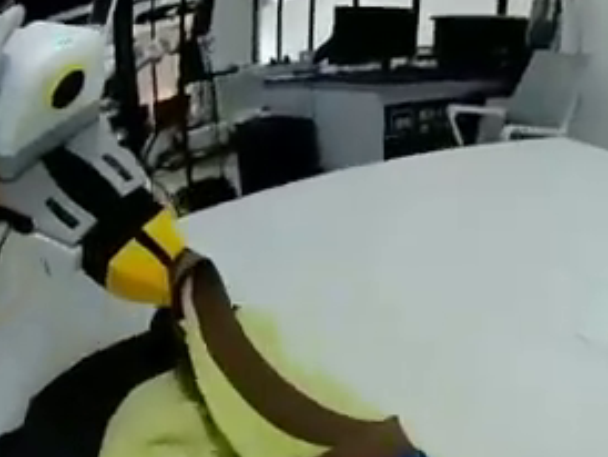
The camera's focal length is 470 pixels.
Checking the surface at <551, 402> against the surface at <522, 169>, the farther from the camera turns out to be the surface at <522, 169>.
Depth-wise, of the surface at <571, 191> and the surface at <511, 123>, the nearer is the surface at <571, 191>.
The distance separating the surface at <225, 402> and the surface at <551, 402> is roughly 174 mm.
From the viewpoint of this photo, the surface at <225, 402> is 188 mm away.
Along the camera's viewing axis, the surface at <240, 147> is 2668 mm out.
Judging by eye, the surface at <467, 291> is 338 mm from the camera.
As the crow flies, the surface at <467, 291> to the surface at <511, 123> is 1802 mm.
